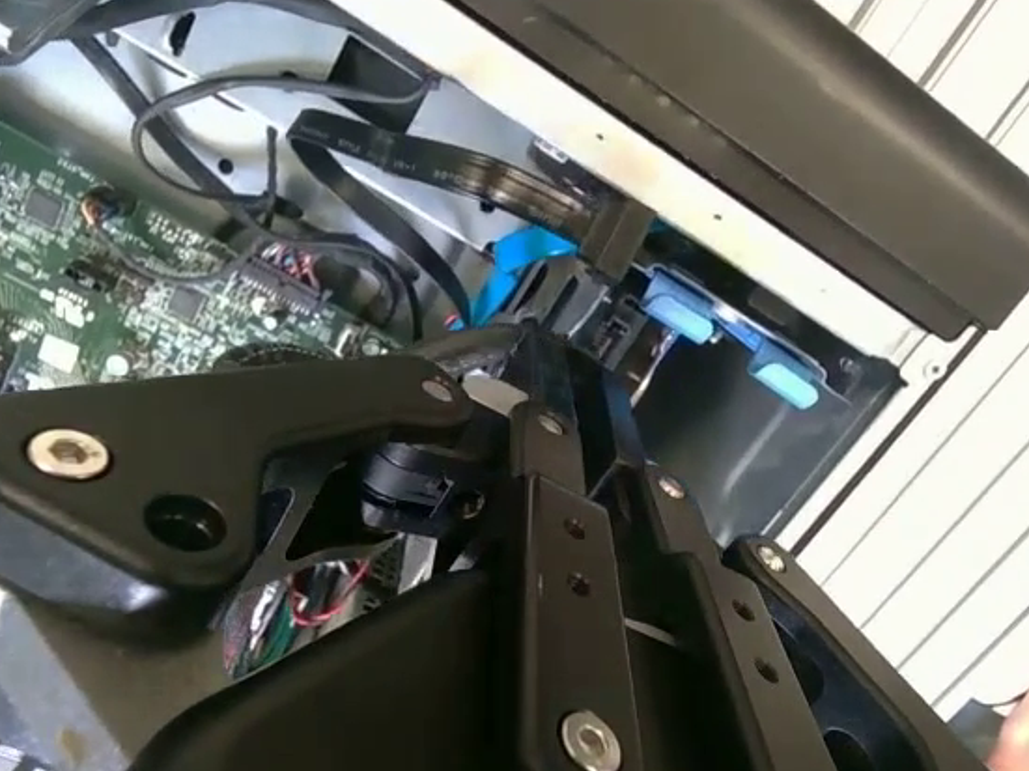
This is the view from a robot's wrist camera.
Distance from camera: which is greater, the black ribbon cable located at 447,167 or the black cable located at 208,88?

the black cable

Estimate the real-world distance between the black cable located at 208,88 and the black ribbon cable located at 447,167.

0.107 m

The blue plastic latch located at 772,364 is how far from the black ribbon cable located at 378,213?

0.110 m

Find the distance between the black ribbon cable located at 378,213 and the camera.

0.200 m

